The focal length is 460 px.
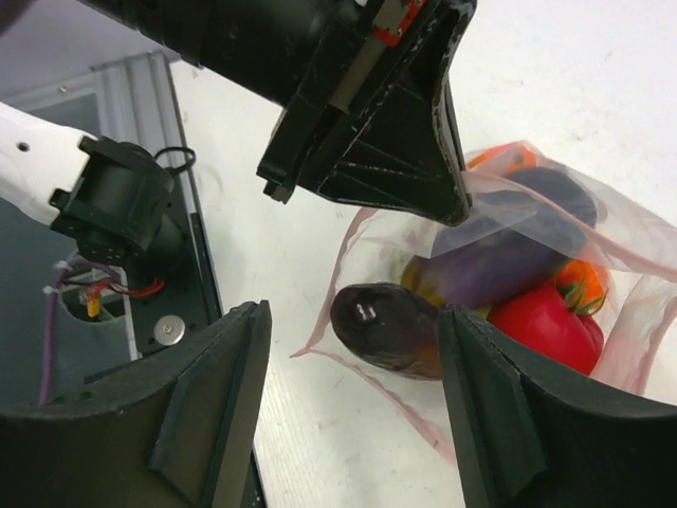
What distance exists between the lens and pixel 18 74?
575 mm

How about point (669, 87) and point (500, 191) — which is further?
point (669, 87)

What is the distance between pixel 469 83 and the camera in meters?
0.532

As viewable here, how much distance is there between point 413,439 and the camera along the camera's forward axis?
38.6 centimetres

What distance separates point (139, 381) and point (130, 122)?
54.9 cm

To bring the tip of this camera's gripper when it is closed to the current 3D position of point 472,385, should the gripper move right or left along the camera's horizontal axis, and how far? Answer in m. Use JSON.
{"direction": "right", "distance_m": 0.026}

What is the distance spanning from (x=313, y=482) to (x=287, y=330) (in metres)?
0.132

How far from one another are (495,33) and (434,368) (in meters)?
0.480

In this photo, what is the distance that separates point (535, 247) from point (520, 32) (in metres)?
0.406

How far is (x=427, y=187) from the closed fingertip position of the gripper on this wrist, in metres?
0.077

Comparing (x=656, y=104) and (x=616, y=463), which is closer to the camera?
(x=616, y=463)

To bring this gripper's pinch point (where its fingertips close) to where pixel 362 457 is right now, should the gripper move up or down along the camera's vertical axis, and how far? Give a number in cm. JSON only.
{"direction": "down", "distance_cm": 15.3}

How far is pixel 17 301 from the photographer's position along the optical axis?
0.476 metres

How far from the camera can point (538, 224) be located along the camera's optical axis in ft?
0.729

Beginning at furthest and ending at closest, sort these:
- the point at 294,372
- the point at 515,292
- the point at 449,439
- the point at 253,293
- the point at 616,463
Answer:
the point at 253,293
the point at 294,372
the point at 449,439
the point at 515,292
the point at 616,463

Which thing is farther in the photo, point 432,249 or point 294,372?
point 294,372

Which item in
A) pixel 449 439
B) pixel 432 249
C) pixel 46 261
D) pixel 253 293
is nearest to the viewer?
pixel 432 249

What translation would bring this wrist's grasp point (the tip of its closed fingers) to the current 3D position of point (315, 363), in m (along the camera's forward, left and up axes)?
(0.271, 0.025, -0.082)

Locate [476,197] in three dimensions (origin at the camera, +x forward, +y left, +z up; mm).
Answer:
(226, -69, 28)

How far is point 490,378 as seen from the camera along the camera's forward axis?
91 mm

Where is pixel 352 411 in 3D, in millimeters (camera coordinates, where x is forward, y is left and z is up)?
(400, -13, -137)

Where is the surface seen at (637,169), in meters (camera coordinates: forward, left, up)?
(0.465, -0.316, 0.089)

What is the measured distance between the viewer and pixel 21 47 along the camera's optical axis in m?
0.549

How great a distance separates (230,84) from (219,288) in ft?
0.869

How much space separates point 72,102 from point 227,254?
12.13 inches

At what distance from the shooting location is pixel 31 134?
0.322 metres

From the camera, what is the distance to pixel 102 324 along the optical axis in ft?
1.496
